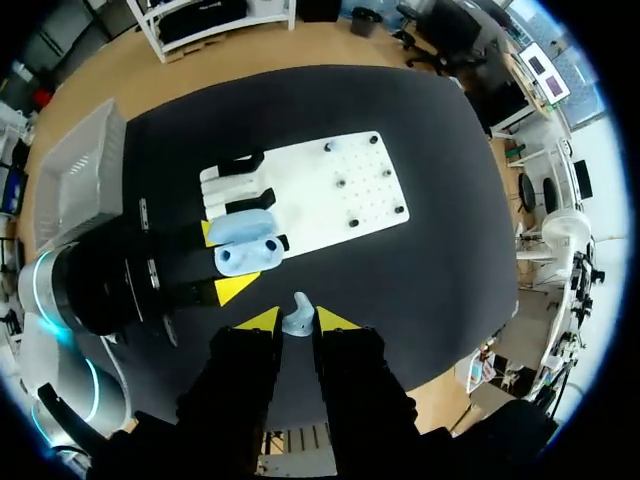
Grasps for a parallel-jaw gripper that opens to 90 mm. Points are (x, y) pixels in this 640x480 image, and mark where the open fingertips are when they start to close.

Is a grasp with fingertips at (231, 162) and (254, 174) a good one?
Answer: No

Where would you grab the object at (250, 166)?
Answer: [[241, 155], [244, 181]]

